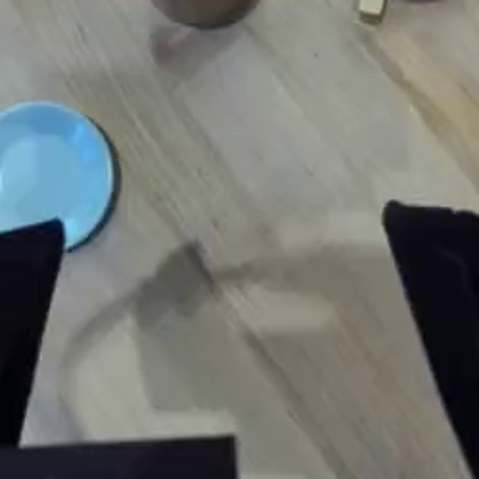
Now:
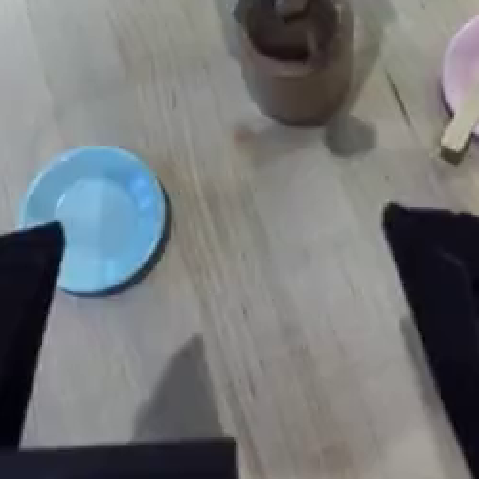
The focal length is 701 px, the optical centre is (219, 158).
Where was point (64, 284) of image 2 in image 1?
hidden
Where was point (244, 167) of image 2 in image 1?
[173, 84]
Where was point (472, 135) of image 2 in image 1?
out of view
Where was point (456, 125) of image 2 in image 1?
out of view
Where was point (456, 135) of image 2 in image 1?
out of view
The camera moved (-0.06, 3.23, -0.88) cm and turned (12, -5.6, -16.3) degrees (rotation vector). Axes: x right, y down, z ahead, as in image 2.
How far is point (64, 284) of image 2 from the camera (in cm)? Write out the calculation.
Same point in image 1: hidden, so can't triangulate
Depth ≈ 35.7 cm
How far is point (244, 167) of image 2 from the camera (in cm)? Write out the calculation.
Same point in image 1: (173, 84)
Lens distortion: small
Without the rotation = (173, 84) rotated by (-12, 5.6, 16.3) degrees = (243, 229)
Disparity in y = 229 − 167 = 62 px
Pixels from centre = 229 − 158 = 71 px
Depth = (focal length × move down − pixels from centre × move ahead) ÷ disparity = (701 × 3.23 − 71 × (-0.88)) ÷ 62 = (2264.23 − (-62.48)) ÷ 62 = 2326.71 ÷ 62 = 37.5 cm
